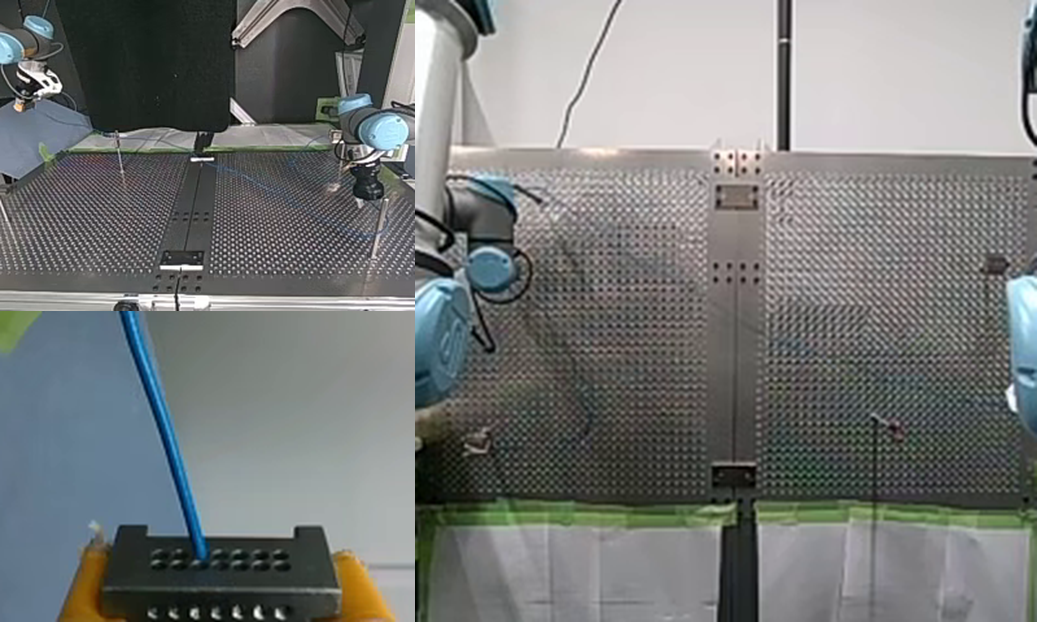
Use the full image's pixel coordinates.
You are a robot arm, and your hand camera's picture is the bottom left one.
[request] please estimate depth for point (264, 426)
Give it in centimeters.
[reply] 71.7 cm
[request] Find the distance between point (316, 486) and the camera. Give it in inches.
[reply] 29.6 in
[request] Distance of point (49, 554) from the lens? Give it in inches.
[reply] 29.1 in
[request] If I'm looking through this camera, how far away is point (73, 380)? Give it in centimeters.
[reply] 63.7 cm
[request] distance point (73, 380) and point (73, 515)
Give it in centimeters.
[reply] 15.7 cm
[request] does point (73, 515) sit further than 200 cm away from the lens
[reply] no
